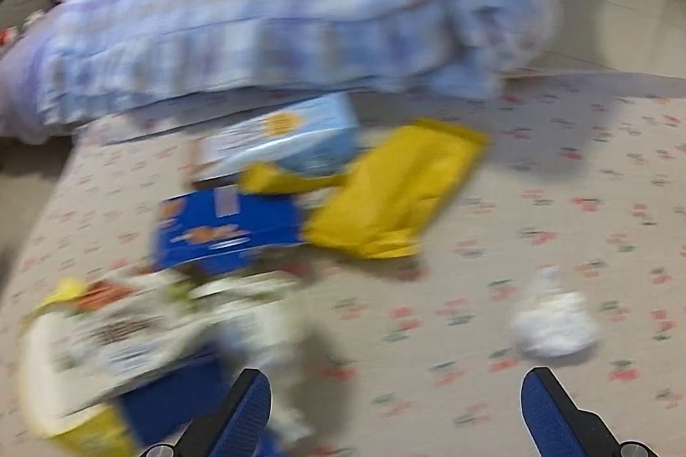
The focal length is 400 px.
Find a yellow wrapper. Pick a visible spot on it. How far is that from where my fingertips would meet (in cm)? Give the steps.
Where the fingertips would meet: pixel (400, 380), depth ≈ 12.9 cm
Yellow wrapper: pixel (396, 187), depth ≈ 23.5 cm
Forward = object depth − fingertip depth = 23.5 − 12.9 = 10.6 cm
Right of the fingertips ≈ -0.2 cm
Down from the fingertips ≈ -8.6 cm
Straight-line distance = √(forward² + right² + down²) = √(10.6² + (-0.2)² + (-8.6)²) = 13.7 cm
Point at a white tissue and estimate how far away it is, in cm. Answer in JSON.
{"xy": [554, 324], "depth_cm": 18.4}
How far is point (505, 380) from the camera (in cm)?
19.1
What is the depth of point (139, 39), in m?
0.273
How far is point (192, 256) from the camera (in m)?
0.206
